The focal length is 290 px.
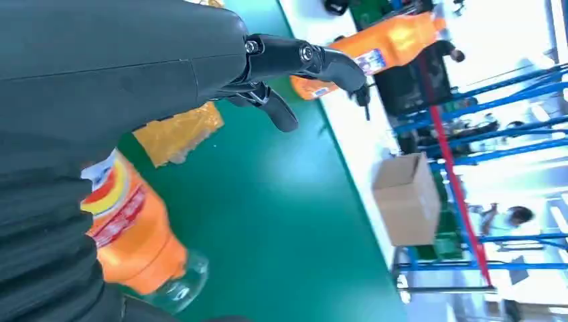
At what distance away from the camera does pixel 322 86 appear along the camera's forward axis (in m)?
0.575

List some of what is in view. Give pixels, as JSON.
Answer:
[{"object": "bottle", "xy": [130, 231]}]

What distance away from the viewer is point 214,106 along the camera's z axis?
0.390 metres

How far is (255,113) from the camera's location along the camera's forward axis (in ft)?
1.560
